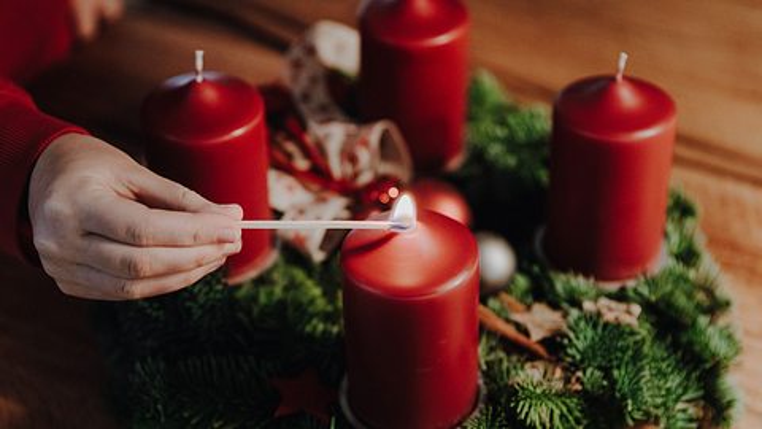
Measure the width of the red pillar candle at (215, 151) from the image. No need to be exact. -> The red pillar candle at (215, 151): about 6 cm.
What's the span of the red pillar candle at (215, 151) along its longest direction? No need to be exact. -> I make the red pillar candle at (215, 151) about 10 cm.
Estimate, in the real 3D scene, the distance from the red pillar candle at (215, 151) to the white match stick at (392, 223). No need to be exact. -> That's roughly 12 cm.
